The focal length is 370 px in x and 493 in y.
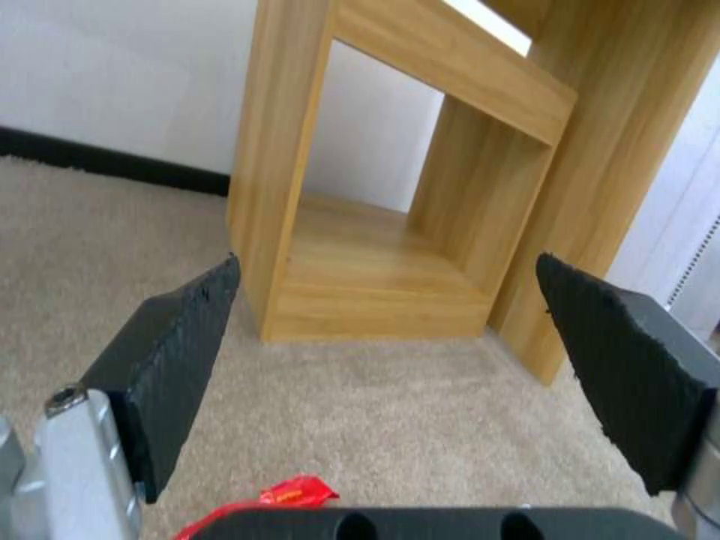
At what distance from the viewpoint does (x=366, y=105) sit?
1.05 metres

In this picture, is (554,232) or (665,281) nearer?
(554,232)

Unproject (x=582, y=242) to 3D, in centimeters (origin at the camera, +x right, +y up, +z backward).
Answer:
(46.9, 3.6, -77.6)

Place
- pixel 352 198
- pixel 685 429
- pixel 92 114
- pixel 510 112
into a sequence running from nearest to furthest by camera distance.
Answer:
1. pixel 685 429
2. pixel 510 112
3. pixel 92 114
4. pixel 352 198

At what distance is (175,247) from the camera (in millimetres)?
727

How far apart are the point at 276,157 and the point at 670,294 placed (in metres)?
1.37

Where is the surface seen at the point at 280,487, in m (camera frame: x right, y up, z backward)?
(-0.091, -0.183, -0.398)

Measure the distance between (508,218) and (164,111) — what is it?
2.685 ft

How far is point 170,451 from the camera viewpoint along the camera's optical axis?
8.2cm

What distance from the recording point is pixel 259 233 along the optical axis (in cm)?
64.9

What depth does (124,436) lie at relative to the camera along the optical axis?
0.07 m

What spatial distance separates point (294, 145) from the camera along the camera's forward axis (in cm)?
52.8

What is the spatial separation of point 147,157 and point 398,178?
717 millimetres

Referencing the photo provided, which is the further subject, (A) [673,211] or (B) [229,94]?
(A) [673,211]

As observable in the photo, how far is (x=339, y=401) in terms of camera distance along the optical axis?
577 mm

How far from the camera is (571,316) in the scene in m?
0.10

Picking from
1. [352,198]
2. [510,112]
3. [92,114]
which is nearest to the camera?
[510,112]

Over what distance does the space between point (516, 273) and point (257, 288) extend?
618mm

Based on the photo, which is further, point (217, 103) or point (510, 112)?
point (217, 103)

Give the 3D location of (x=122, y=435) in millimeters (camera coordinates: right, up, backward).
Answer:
(-47, -25, -70)

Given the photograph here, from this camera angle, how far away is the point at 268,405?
0.52 meters

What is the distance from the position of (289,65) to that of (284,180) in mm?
135

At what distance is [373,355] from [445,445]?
0.590 ft
